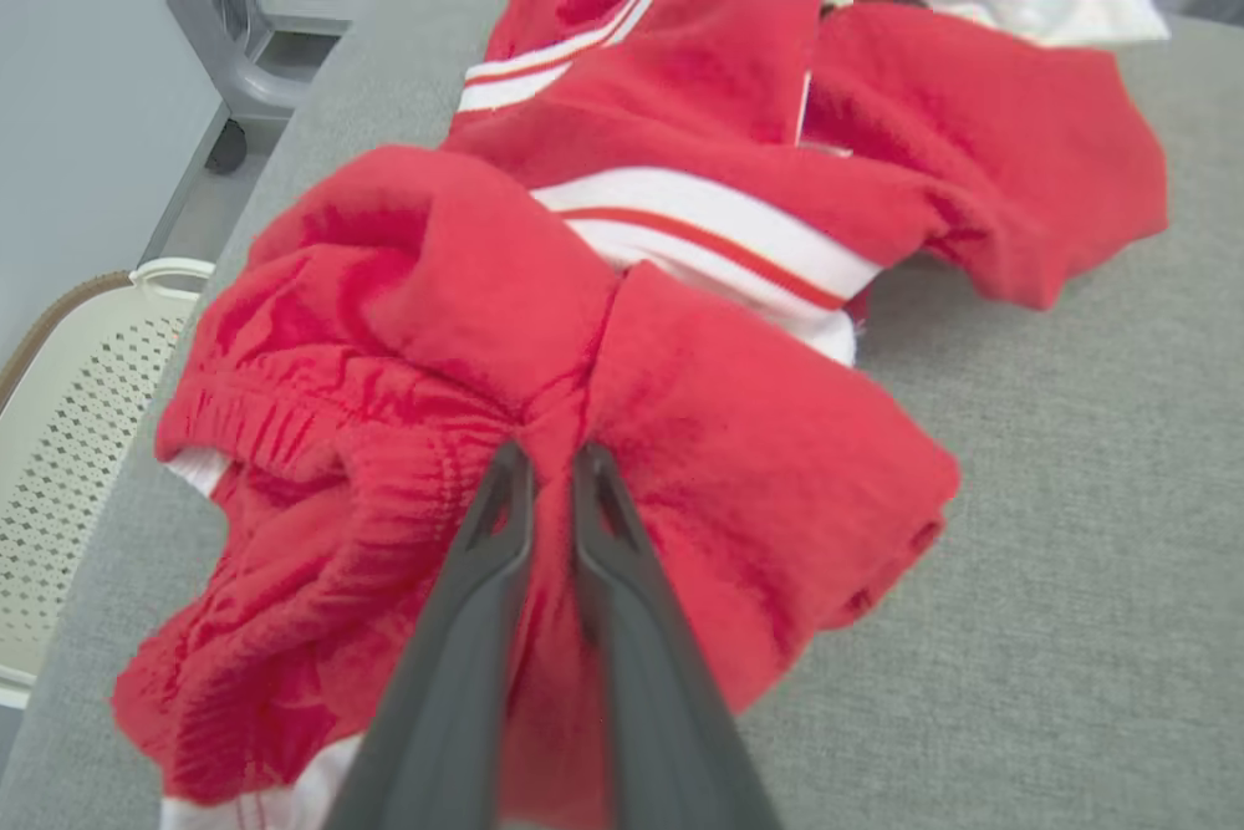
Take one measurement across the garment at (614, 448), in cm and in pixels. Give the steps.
True size ~ 13.6 cm
Edges: (354, 162), (800, 651)
Size in the image = sqrt((800 - 354)**2 + (651 - 162)**2) = 662 px
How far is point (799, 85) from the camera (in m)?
0.14
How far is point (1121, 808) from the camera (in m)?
0.13
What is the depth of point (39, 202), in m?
0.46
